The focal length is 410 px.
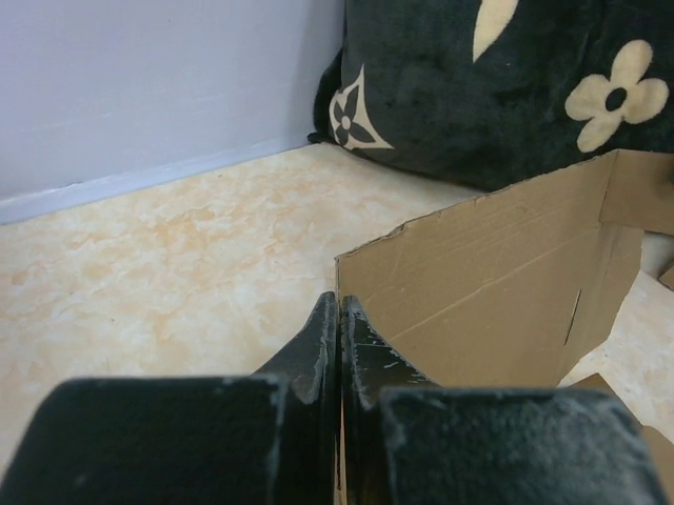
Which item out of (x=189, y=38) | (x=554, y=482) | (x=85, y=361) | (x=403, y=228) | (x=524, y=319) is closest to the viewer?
(x=554, y=482)

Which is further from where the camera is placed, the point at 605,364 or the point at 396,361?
the point at 605,364

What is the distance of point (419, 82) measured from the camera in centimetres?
49.7

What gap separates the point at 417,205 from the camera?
587mm

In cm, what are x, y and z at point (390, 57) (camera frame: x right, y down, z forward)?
(5.9, -24.0, 50.2)

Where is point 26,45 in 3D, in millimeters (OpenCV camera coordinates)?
(-314, -207, 406)

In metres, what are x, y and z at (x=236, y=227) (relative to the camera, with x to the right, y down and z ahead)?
(-0.132, -0.032, 0.514)

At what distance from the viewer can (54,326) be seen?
394mm

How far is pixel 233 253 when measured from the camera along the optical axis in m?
0.486

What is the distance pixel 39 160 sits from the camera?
0.481 m

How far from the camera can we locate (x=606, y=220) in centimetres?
30.1

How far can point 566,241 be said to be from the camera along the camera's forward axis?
0.288 metres

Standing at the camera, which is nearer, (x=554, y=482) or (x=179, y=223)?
(x=554, y=482)

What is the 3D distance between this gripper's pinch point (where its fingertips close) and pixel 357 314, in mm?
26

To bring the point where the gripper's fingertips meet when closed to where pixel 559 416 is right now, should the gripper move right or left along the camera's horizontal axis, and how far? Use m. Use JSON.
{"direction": "right", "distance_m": 0.016}

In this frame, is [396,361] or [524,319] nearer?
[396,361]

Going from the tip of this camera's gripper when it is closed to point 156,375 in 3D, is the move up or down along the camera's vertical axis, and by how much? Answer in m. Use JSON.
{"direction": "down", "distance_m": 0.093}

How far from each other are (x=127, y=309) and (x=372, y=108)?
0.379m

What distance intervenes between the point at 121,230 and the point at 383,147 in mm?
356

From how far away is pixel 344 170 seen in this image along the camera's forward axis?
24.48 inches

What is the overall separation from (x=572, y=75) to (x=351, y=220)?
309mm

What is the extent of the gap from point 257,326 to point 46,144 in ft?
1.091

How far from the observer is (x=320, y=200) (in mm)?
569

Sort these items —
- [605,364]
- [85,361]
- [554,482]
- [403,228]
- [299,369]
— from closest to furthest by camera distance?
[554,482]
[299,369]
[403,228]
[85,361]
[605,364]

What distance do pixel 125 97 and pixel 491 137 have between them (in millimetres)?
448

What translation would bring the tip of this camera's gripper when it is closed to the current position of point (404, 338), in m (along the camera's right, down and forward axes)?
(0.031, 0.025, 0.064)

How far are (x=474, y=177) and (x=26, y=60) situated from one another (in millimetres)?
540
